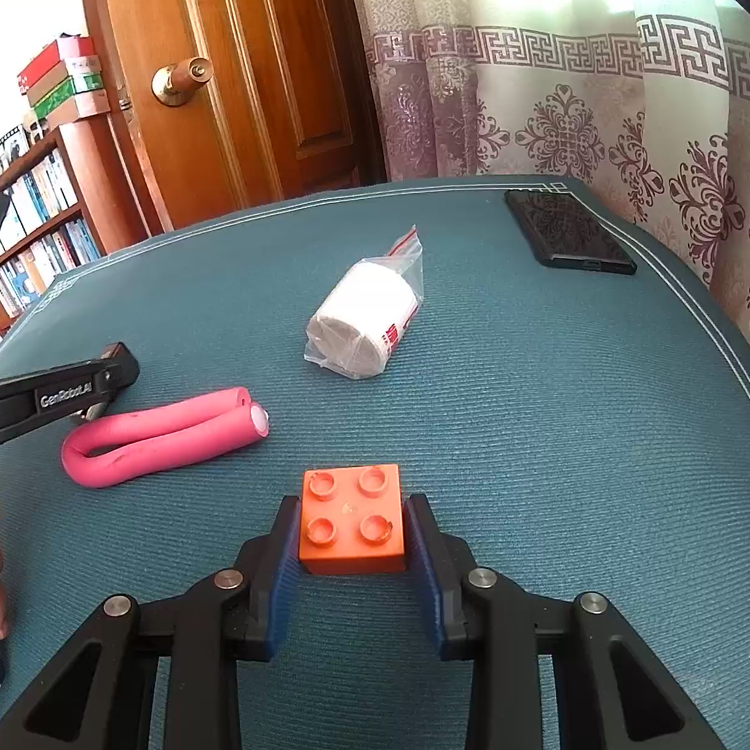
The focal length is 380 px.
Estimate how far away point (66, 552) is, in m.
0.135
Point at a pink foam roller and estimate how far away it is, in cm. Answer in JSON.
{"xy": [160, 433], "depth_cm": 15.9}
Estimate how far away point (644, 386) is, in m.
0.137
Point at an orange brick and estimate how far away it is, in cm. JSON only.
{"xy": [353, 520], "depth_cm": 10.8}
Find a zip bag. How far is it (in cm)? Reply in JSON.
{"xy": [366, 328], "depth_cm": 14.4}
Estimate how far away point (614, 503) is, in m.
0.108
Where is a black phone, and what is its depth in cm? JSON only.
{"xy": [569, 240], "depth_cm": 22.0}
